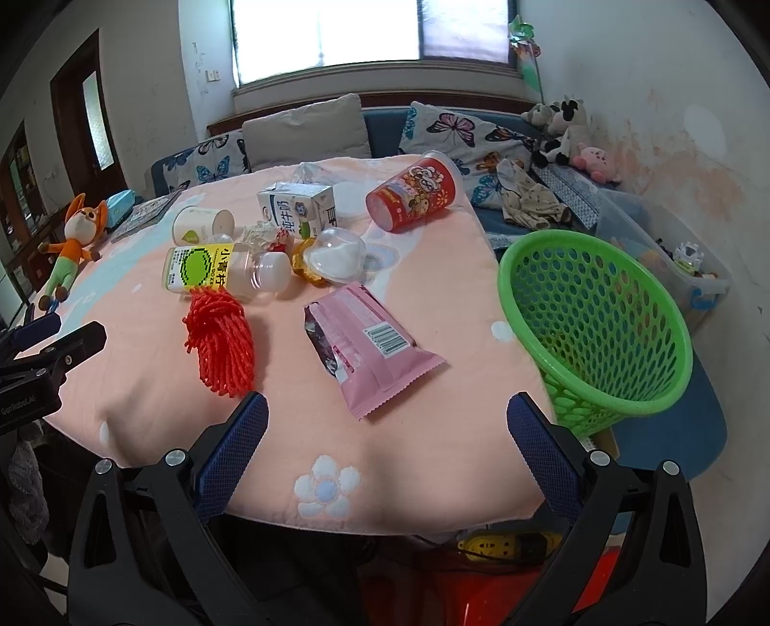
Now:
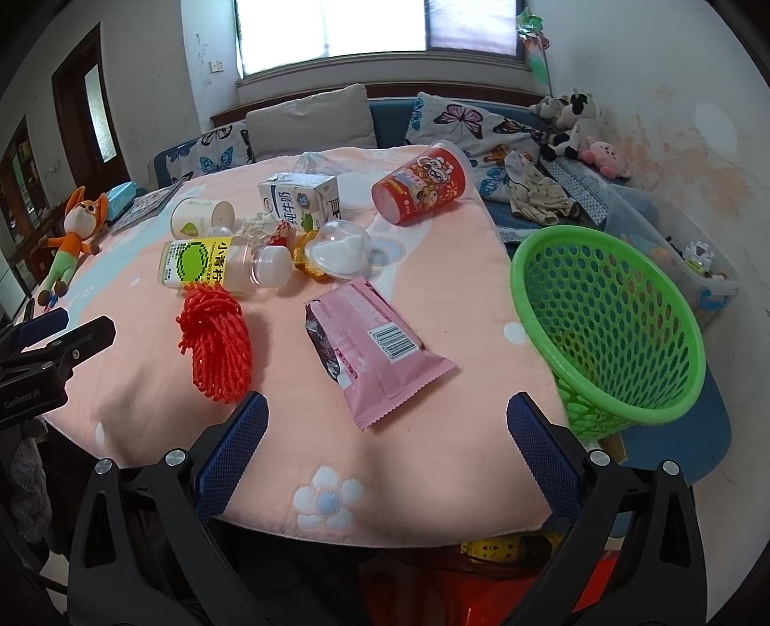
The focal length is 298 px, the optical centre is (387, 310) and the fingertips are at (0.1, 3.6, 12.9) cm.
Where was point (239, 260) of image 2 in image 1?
[241, 266]
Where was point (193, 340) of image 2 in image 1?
[198, 340]
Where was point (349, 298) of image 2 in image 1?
[345, 301]
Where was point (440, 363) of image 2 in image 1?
[430, 359]
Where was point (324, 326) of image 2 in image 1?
[322, 327]
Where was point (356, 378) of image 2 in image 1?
[352, 372]
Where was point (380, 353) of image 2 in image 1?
[375, 349]
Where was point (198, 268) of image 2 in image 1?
[202, 273]
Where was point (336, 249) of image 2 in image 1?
[332, 255]
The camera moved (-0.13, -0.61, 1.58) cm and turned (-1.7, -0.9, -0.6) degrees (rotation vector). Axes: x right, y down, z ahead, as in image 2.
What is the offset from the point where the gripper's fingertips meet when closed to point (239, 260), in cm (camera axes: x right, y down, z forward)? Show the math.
Same point in image 1: (241, 266)
Lens distortion: too large to triangulate
Depth by eye ≈ 24.8 cm
Right of the camera ≈ -13.6 cm
Down from the camera ≈ -4.6 cm
From the fingertips = (right, down, depth) - fingertips = (-13.6, -4.6, 24.8) - (0.1, 3.6, 12.9) = (-13.7, -8.2, 11.9) cm
Between the fingers? no
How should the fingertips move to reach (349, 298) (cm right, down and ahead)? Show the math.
Same point in image 1: (345, 301)
Lens distortion: small
Without the rotation = (345, 301) rotated by (1.7, 0.9, 0.6) degrees = (350, 292)
Shift in y = 292 - 298 = -6 px, too small to triangulate
Depth by eye ≈ 23.3 cm
Right of the camera = (x - centre x) * depth / focal length = (349 - 387) * 23.3 / 298 = -3.0 cm
Down from the camera = (y - centre y) * depth / focal length = (298 - 310) * 23.3 / 298 = -0.9 cm
From the fingertips = (right, down, depth) - fingertips = (-3.0, -0.9, 23.3) - (0.1, 3.6, 12.9) = (-3.1, -4.5, 10.4) cm
Between the fingers? no
